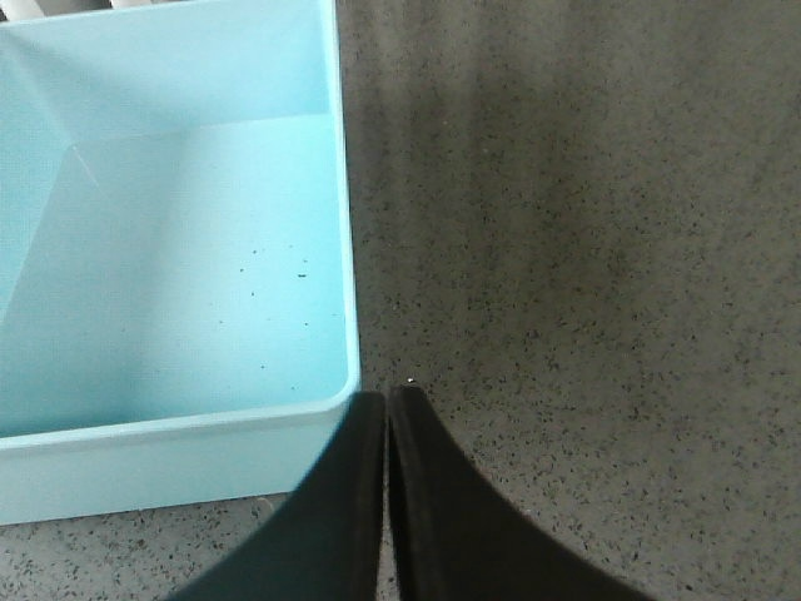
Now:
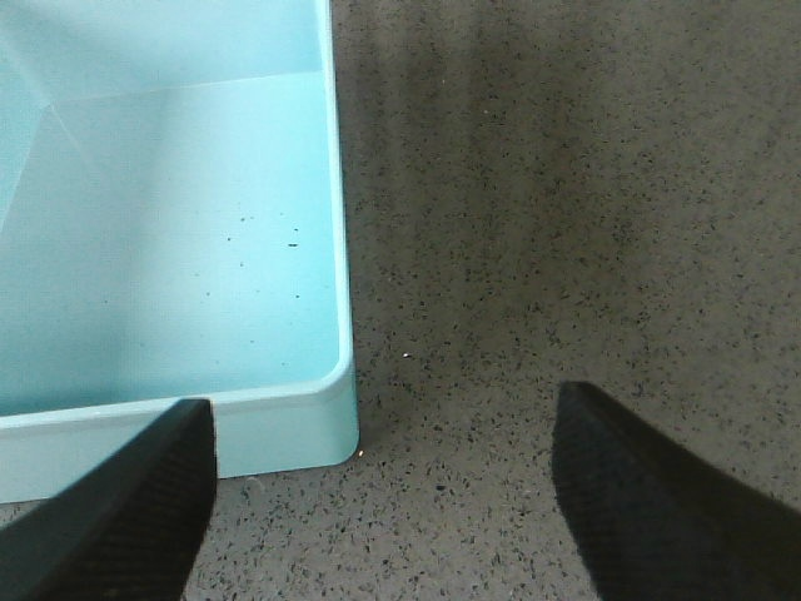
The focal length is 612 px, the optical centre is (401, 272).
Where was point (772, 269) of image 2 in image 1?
[761, 298]
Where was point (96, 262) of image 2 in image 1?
[115, 292]
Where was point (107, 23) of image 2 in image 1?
[129, 69]
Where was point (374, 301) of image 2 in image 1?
[380, 328]
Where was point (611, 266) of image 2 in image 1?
[606, 294]
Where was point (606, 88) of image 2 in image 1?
[599, 128]
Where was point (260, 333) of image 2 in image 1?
[271, 359]
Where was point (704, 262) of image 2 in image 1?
[695, 291]
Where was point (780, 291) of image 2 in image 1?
[769, 318]
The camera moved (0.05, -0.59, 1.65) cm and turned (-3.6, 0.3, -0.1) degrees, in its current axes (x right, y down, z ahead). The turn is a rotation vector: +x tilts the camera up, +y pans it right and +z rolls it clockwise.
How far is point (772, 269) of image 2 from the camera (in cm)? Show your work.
Same point in image 1: (761, 298)
Lens distortion: small
With the camera's turn undone = (761, 298) rotated by (3.6, -0.3, 0.1) degrees = (756, 260)
Disparity in x = 756 - 772 = -16 px
Pixels from centre = 756 - 401 = 355 px
Depth = (focal length · move right - pixels from centre · move ahead) / disparity = (612 · 0.05 - 355 · 1.65) / (-16) = (30.6 - 585.75) / (-16) = -555.15 / (-16) = 34.7 cm
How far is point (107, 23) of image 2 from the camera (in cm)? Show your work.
Same point in image 1: (129, 69)
Lens distortion: small
With the camera's turn undone = (129, 69) rotated by (3.6, -0.3, 0.1) degrees = (119, 24)
Disparity in x = 119 - 107 = 12 px
Pixels from centre = 119 - 401 = -282 px
Depth = (focal length · move right - pixels from centre · move ahead) / disparity = (612 · 0.05 - (-282) · 1.65) / 12 = (30.6 - (-465.3)) / 12 = 495.9 / 12 = 41.3 cm
